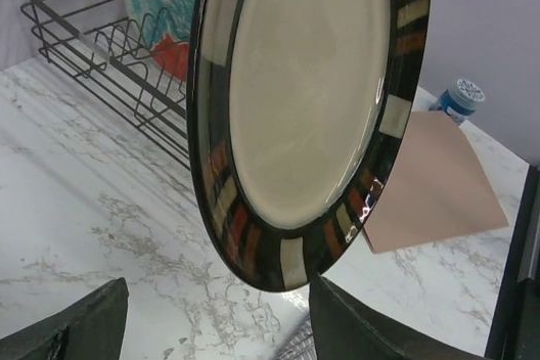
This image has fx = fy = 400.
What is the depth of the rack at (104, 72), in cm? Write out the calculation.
True size ≈ 14.2 cm
Edges: (92, 94), (153, 16)
Size in the image = sqrt((153 - 92)^2 + (94 - 16)^2) = 99 px
Depth = focal length * true size / size in the image = 400 * 14.2 / 99 = 57.4 cm
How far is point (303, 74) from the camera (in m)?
0.21
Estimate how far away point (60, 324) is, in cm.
9.9
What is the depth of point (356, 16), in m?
0.22
